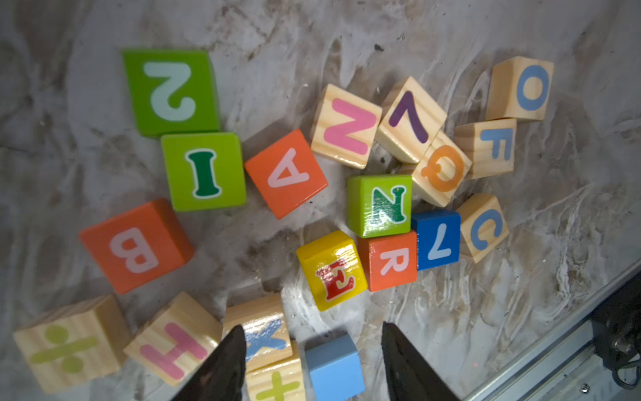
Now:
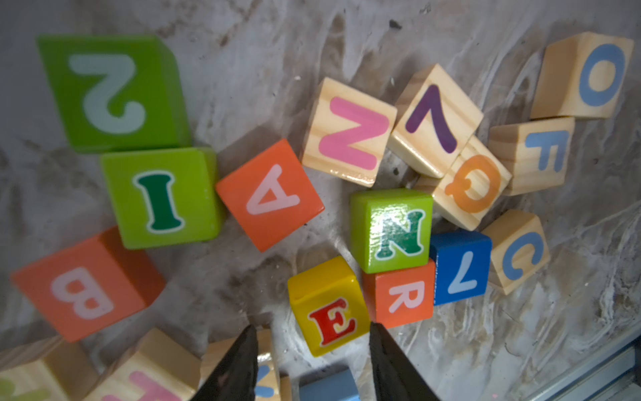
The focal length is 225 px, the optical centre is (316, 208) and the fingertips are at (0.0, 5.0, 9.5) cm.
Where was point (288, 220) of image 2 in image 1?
[300, 192]
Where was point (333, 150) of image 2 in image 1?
[334, 138]
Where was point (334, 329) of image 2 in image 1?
[336, 286]
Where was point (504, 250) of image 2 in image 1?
[471, 224]
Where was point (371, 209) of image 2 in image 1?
[364, 184]
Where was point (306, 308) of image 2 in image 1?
[314, 266]
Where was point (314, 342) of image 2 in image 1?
[320, 297]
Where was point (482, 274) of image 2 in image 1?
[455, 243]
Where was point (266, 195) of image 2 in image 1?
[283, 172]
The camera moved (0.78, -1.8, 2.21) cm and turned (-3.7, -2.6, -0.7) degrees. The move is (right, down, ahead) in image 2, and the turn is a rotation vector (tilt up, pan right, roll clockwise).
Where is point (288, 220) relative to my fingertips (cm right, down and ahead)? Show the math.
Same point in image 1: (300, 192)
Lens distortion: small
Corrected for the turn = (300, 192) rotated by (3.7, 2.6, 0.7) degrees = (310, 177)
Parallax in y = 177 - 220 = -43 px
Pixels from centre = 177 - 208 = -31 px
Depth = (focal length * move down - pixels from centre * move ahead) / parallax = (225 * (-1.8) - (-31) * 2.21) / (-43) = (-405 - (-68.51)) / (-43) = -336.49 / (-43) = 7.8 cm
Right of the camera = (x - centre x) * depth / focal length = (288 - 316) * 7.8 / 225 = -1.0 cm
Down from the camera = (y - centre y) * depth / focal length = (220 - 208) * 7.8 / 225 = 0.4 cm
Offset = (right, down, depth) - fingertips = (-1.0, 0.4, 7.8) - (0.0, 5.0, 9.5) = (-1.0, -4.6, -1.7) cm
Is that point where the fingertips would close? no
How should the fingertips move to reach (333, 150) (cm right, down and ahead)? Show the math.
Same point in image 1: (334, 138)
Lens distortion: small
Corrected for the turn = (334, 138) rotated by (3.7, 2.6, 0.7) degrees = (346, 122)
Parallax in y = 122 - 150 = -28 px
Pixels from centre = 122 - 208 = -86 px
Depth = (focal length * move down - pixels from centre * move ahead) / parallax = (225 * (-1.8) - (-86) * 2.21) / (-28) = (-405 - (-190.06)) / (-28) = -214.94 / (-28) = 7.7 cm
Right of the camera = (x - centre x) * depth / focal length = (333 - 316) * 7.7 / 225 = 0.6 cm
Down from the camera = (y - centre y) * depth / focal length = (150 - 208) * 7.7 / 225 = -2.0 cm
Offset = (right, down, depth) - fingertips = (0.6, -2.0, 7.7) - (0.0, 5.0, 9.5) = (0.6, -7.0, -1.8) cm
Is that point where the fingertips would close? no
